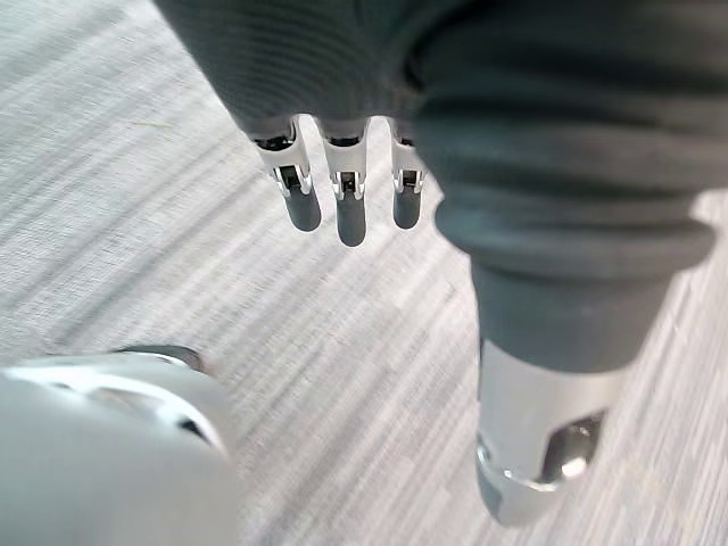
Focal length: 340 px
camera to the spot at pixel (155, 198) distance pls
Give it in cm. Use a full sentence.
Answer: The photo places the spot at pixel (155, 198) at a depth of 46.5 centimeters.
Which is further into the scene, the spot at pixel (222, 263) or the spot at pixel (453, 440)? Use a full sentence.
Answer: Of the spot at pixel (222, 263) and the spot at pixel (453, 440), the more distant from the viewpoint is the spot at pixel (453, 440).
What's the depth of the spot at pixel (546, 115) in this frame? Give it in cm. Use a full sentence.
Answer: The distance from the camera to the spot at pixel (546, 115) is 4.9 centimeters.
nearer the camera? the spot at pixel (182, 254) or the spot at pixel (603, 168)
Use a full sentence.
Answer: When the spot at pixel (182, 254) and the spot at pixel (603, 168) are compared by distance to the camera, the closer is the spot at pixel (603, 168).
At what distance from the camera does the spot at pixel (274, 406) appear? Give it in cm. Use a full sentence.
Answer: The camera sees the spot at pixel (274, 406) at a depth of 50.2 centimeters.
